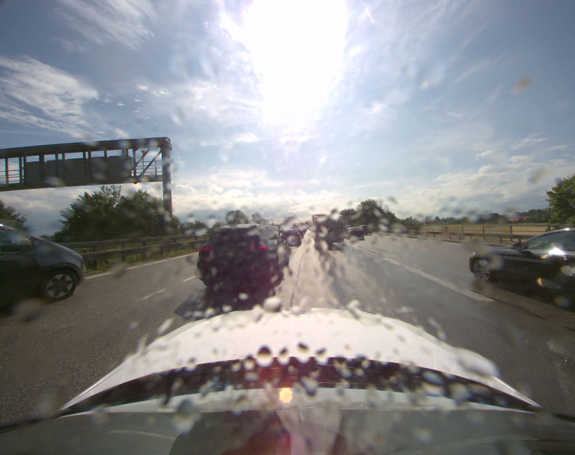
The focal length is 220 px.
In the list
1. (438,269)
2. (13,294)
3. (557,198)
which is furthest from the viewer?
(557,198)

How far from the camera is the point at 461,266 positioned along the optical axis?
24.1ft

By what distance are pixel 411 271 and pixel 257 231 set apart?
5.15 meters

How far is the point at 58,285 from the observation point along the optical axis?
478 centimetres

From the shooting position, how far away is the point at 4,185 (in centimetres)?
1509

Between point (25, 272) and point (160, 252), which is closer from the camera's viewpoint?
point (25, 272)

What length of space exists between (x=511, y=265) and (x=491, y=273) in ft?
1.96

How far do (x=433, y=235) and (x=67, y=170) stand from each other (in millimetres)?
34695

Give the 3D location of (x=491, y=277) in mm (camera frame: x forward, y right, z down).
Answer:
(5191, 4825, 1215)

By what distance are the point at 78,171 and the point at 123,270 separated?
13806 millimetres

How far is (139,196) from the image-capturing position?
4109 centimetres

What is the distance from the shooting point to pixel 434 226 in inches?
963

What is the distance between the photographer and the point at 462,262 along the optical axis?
26.8 ft

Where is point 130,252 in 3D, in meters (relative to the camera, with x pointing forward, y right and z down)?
(10.19, -7.65, 1.21)

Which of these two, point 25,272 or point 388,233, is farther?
point 388,233

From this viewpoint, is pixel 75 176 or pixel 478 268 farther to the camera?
pixel 75 176

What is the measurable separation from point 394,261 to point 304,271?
414 cm

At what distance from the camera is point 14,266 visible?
4119 millimetres

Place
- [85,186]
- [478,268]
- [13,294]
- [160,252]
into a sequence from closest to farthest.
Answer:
[13,294] → [478,268] → [160,252] → [85,186]

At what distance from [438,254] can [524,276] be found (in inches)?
264

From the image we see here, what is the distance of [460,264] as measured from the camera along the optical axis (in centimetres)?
769

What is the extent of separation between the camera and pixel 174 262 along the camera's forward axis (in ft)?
34.3

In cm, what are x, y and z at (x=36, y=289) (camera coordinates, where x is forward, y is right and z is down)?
(442, -523, 128)
